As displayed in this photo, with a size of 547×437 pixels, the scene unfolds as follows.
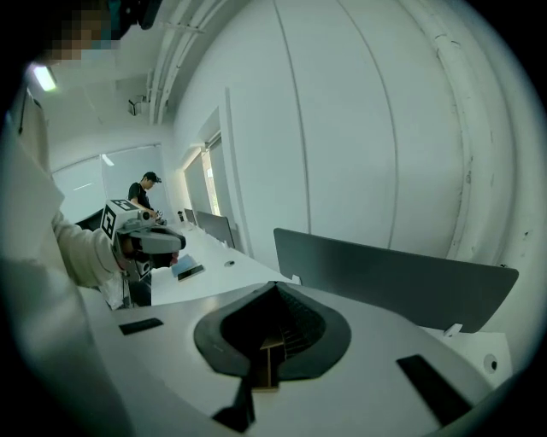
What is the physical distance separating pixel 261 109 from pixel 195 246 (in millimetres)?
1139

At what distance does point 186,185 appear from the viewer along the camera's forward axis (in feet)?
7.353

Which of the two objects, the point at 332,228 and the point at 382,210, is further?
the point at 332,228

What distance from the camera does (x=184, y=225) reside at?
1.835m

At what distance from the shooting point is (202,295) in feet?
1.655

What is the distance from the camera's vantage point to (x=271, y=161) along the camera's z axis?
1.842ft

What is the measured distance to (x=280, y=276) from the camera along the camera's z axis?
22.88 inches

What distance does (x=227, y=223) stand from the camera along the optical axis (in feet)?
2.638

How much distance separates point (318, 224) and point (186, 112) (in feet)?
6.315

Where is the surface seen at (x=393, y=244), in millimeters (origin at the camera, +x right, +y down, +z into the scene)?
(383, 81, 324)

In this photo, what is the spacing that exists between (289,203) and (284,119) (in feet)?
1.171

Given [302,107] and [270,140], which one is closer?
[302,107]

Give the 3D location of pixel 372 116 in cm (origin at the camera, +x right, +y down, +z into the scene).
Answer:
(28.6, -30.1, 26.2)

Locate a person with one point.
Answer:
(146, 192)

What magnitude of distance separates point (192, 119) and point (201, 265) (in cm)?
142.0

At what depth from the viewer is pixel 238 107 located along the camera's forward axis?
58.7 cm

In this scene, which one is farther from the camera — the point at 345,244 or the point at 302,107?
the point at 302,107

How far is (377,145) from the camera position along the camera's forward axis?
11.22 inches
